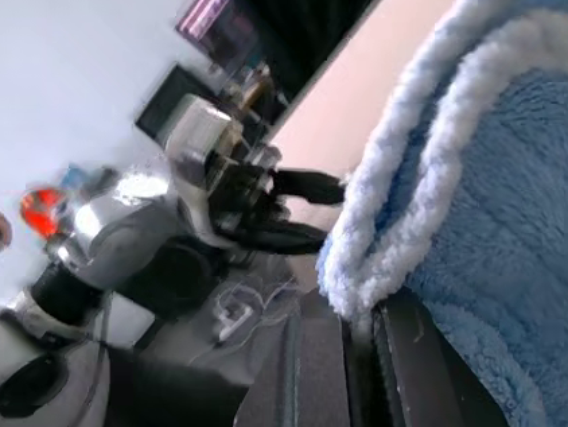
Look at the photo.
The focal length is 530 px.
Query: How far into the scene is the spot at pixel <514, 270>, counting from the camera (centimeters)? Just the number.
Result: 9.0
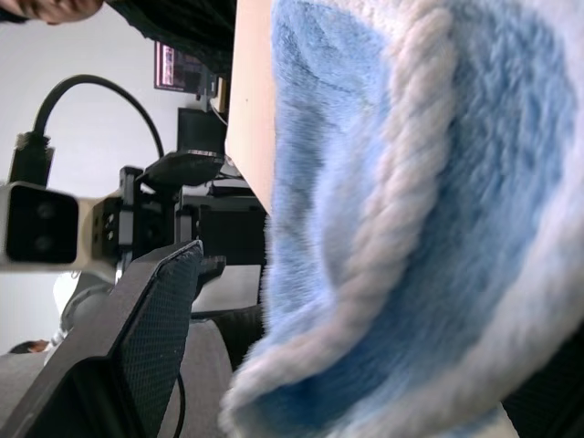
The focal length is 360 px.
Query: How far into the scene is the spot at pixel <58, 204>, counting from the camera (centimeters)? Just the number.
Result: 19.2
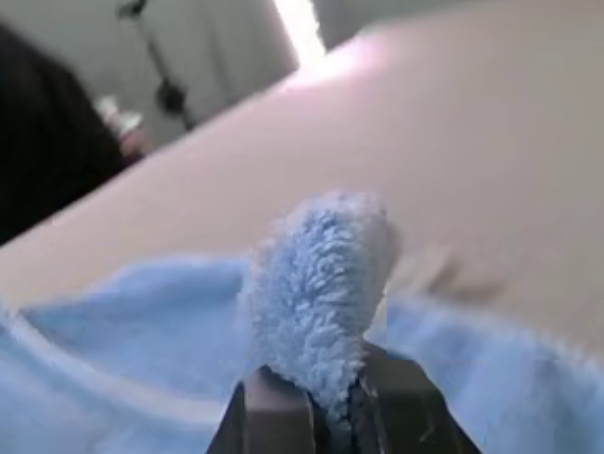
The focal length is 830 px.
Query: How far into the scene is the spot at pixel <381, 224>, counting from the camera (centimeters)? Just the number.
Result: 10.1
